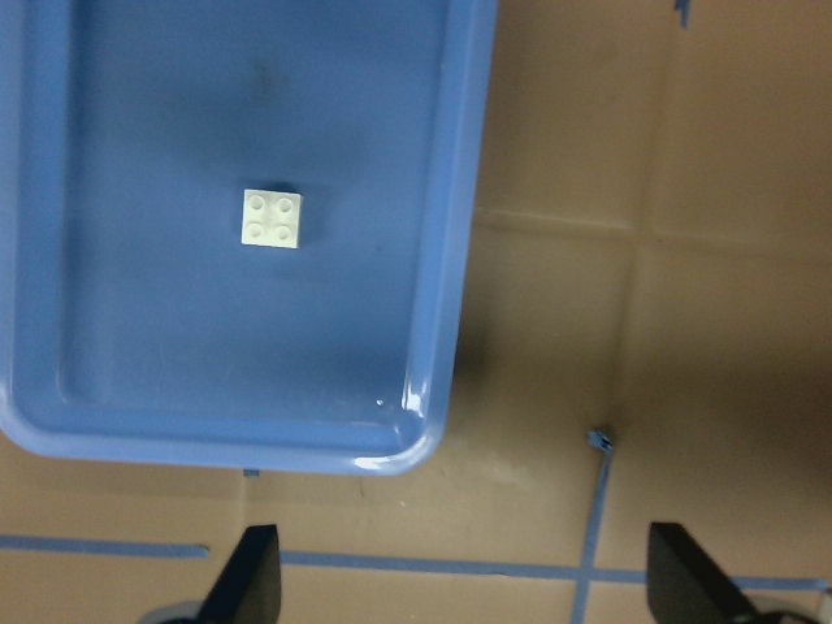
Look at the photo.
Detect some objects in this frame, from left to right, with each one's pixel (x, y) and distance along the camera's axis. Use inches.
- blue plastic tray: [235, 233], 14.6 in
- white toy brick: [269, 219], 13.9 in

